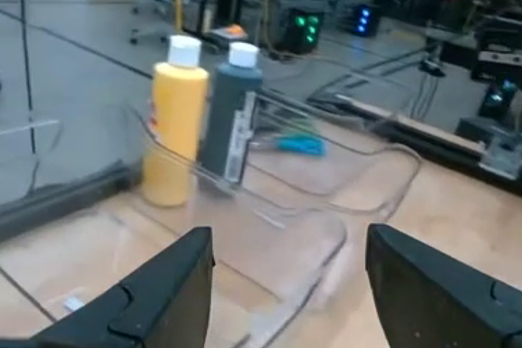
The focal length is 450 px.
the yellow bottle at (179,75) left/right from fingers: left 2.7 inches
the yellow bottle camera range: 15.7 inches
